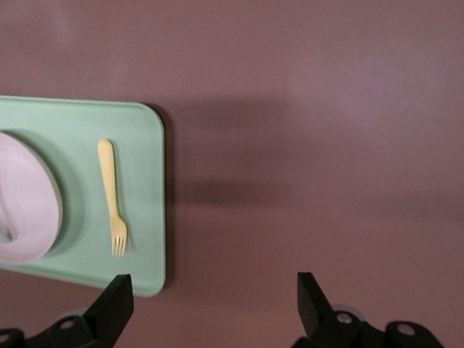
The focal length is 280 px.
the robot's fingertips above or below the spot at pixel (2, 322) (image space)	above
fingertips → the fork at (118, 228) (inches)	11
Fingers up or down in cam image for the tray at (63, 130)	up
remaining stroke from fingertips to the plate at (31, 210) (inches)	10
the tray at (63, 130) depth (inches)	15
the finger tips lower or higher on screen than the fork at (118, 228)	lower
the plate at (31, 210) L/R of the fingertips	left
